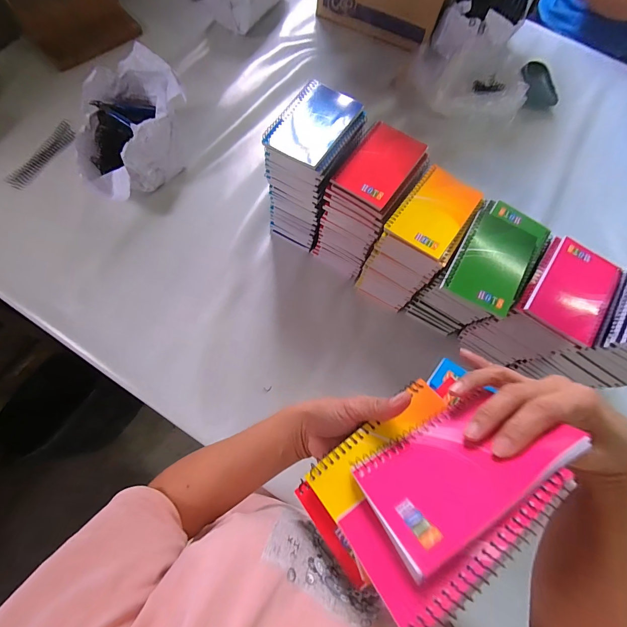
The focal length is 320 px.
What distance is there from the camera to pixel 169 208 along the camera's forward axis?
0.599m

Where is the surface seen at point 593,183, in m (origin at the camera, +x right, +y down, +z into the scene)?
(0.572, -0.264, 0.697)

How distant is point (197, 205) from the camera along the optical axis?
60.7 cm

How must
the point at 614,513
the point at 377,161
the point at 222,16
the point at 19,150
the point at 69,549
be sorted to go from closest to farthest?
1. the point at 69,549
2. the point at 614,513
3. the point at 377,161
4. the point at 19,150
5. the point at 222,16

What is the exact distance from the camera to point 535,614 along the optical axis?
0.944ft

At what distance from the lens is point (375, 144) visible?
45.7cm

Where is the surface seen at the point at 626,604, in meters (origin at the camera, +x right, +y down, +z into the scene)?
(0.236, 0.220, 0.243)

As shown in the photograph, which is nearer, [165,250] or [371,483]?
[371,483]

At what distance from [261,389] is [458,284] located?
33.5 centimetres

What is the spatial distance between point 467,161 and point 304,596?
0.807 m

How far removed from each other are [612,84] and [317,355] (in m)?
0.925

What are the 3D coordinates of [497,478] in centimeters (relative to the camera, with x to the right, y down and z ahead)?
(11.4, 10.4, 20.0)

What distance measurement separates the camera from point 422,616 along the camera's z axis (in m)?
0.170

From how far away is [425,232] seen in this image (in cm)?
42.0

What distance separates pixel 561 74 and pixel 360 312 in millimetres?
771

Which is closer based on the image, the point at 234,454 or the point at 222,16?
the point at 234,454

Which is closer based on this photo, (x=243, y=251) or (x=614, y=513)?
(x=614, y=513)

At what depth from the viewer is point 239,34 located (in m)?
0.744

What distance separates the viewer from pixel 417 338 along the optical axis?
1.850ft

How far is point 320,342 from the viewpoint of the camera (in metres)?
0.545

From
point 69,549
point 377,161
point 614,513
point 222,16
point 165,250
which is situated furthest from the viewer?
point 222,16

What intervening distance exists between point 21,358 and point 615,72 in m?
1.800

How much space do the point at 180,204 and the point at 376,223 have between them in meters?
0.383
